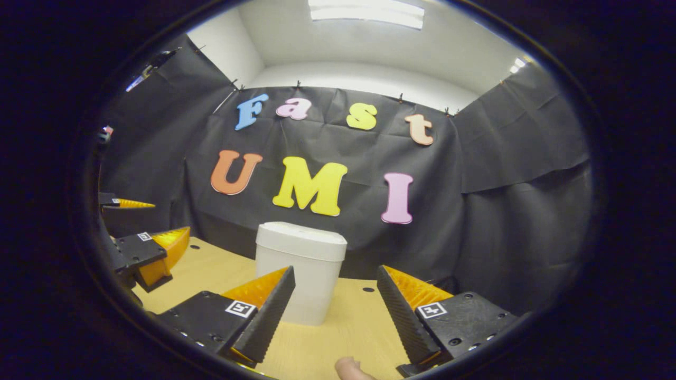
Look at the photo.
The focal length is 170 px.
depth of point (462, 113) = 82cm.
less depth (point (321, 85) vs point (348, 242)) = Point (348, 242).
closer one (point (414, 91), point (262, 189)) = Point (262, 189).
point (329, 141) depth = 91cm.
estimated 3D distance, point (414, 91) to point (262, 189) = 137cm.
